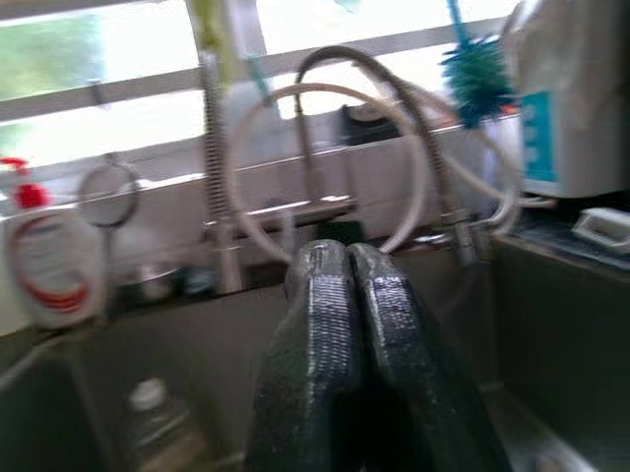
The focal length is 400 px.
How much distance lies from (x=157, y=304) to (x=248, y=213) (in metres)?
0.151

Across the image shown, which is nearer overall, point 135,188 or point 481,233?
point 481,233

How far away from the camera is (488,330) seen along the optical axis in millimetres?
514

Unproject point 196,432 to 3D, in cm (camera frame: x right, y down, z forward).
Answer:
(-13.2, 22.0, 43.5)

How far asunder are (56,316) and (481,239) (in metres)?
0.463

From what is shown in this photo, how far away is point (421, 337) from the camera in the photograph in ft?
0.206

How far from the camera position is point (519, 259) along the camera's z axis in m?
0.429

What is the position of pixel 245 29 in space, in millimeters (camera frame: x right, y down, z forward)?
(-98, -291, 548)

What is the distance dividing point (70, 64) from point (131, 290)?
0.331m

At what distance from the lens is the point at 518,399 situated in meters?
0.487

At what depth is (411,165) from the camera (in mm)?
526

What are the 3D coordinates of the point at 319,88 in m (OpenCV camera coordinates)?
(0.005, -0.167, 0.442)

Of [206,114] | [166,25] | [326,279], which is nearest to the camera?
[326,279]

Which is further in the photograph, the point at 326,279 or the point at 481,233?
the point at 481,233

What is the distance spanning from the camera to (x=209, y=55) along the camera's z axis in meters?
0.346

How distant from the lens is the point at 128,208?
1.540 feet

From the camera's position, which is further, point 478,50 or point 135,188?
point 135,188

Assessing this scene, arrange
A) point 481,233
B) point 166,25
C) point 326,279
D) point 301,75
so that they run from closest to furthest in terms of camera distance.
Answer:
point 326,279, point 481,233, point 301,75, point 166,25

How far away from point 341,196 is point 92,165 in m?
0.354

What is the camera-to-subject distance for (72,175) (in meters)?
0.550

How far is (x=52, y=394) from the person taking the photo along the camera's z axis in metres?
0.409

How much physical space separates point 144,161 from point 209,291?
235 millimetres

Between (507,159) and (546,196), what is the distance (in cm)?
11.1
